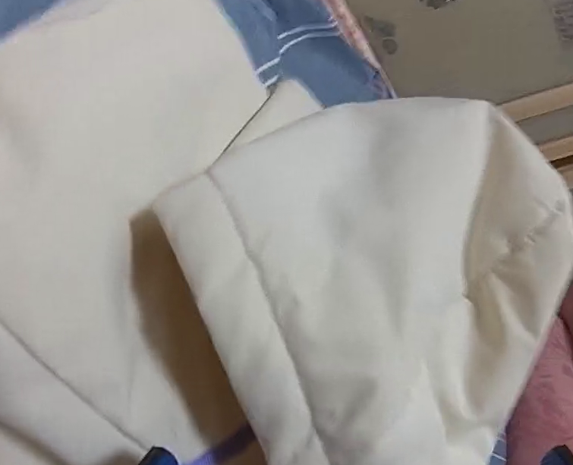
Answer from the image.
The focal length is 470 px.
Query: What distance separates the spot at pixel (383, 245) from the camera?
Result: ~0.14 metres
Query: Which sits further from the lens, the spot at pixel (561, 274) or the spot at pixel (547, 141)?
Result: The spot at pixel (547, 141)
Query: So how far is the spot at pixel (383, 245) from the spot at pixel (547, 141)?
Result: ~1.06 metres
